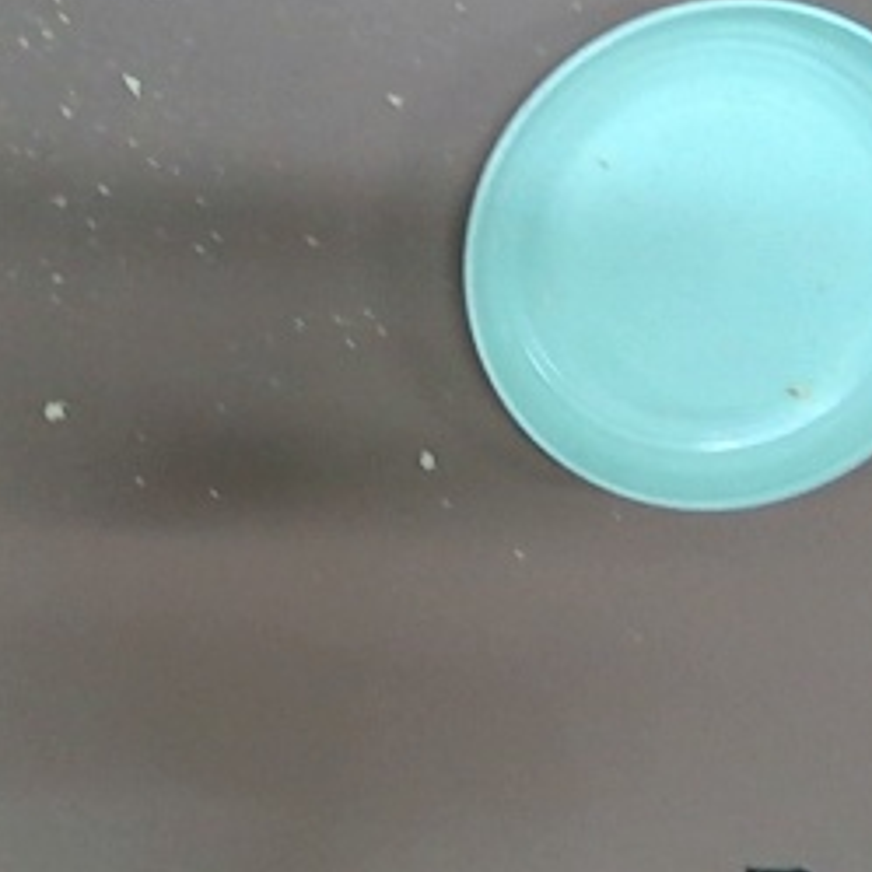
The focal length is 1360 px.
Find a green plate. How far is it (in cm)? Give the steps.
Pixel: (726, 229)
Opposite edges: (724, 1), (724, 506)
Size in the image = 506 - 1 = 505 px
Real size ≈ 19.9 cm
Distance = focal length * real size / size in the image = 1360 * 19.9 / 505 = 53.6 cm
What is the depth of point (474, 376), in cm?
55.0
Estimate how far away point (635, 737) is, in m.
0.608
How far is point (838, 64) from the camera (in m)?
0.505
